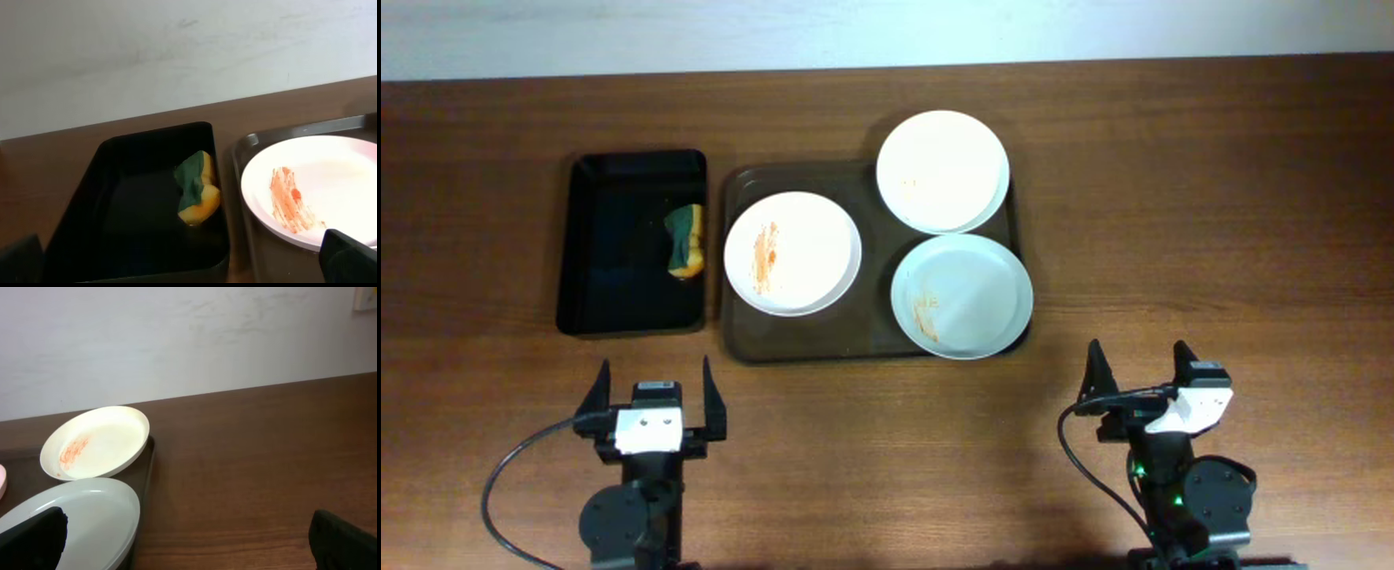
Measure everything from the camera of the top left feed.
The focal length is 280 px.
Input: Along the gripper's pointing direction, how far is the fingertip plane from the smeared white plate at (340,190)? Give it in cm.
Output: Roughly 19.6 centimeters
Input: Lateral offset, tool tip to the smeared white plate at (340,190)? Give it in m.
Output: Right 0.179 meters
